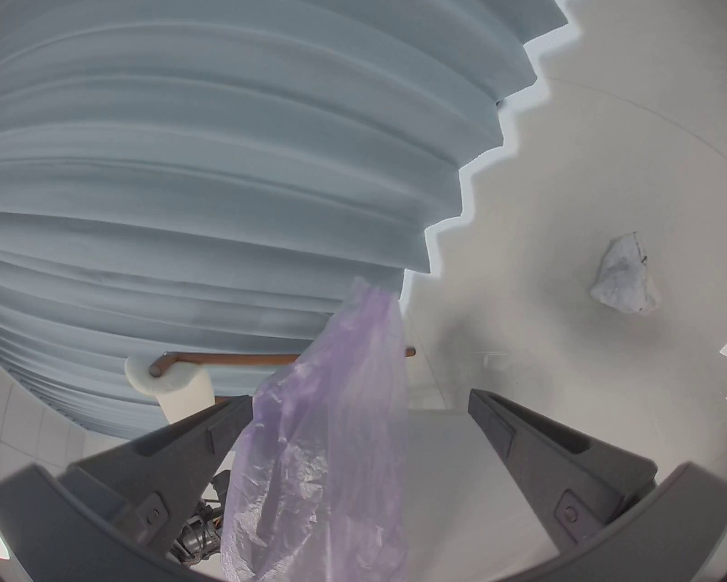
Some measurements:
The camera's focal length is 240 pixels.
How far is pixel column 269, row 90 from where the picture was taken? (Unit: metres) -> 0.346
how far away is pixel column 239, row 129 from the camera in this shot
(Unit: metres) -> 0.332
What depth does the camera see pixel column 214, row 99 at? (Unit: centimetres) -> 30.4
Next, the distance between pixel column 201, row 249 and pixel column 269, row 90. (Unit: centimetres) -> 41.0
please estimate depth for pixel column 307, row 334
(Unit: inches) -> 33.7
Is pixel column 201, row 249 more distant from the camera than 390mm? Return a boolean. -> true
